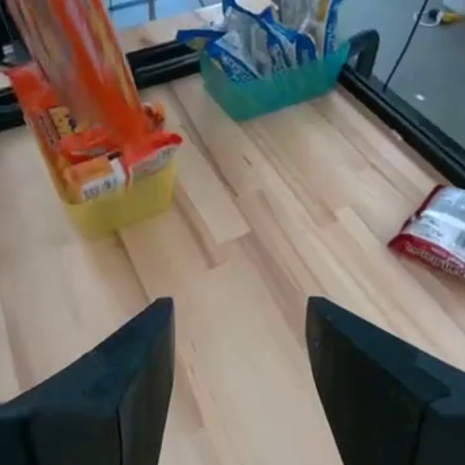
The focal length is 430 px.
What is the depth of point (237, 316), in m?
0.417
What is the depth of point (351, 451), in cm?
8.1
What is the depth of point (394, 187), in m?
0.509
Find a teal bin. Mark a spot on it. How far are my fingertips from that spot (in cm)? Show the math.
Where the fingertips would meet: pixel (246, 312), depth ≈ 10.9 cm
Teal bin: pixel (250, 99), depth ≈ 56.1 cm
Forward = object depth − fingertip depth = 56.1 − 10.9 = 45.2 cm
Right of the fingertips ≈ 4.9 cm
Down from the fingertips ≈ -20.3 cm
Straight-line distance = √(forward² + right² + down²) = √(45.2² + 4.9² + (-20.3)²) = 49.8 cm
